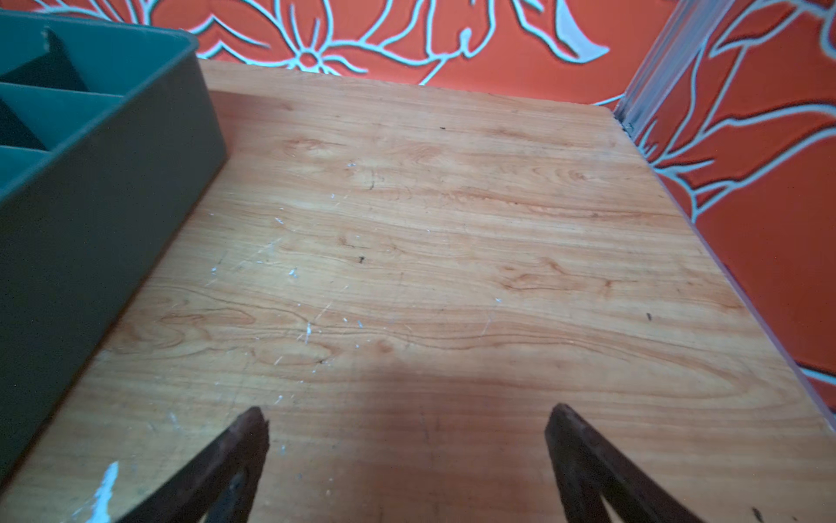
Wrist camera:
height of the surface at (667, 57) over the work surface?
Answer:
5.7 cm
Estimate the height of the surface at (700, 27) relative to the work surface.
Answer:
8.8 cm
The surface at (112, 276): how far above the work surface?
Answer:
2.1 cm
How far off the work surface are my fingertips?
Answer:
6.4 cm
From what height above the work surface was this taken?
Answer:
16.9 cm
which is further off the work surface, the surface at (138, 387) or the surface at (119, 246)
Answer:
the surface at (119, 246)
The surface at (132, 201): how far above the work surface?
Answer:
4.1 cm
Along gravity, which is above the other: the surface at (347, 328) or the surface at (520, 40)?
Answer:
the surface at (520, 40)
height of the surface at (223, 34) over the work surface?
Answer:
1.9 cm
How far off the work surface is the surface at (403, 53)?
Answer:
2.1 cm
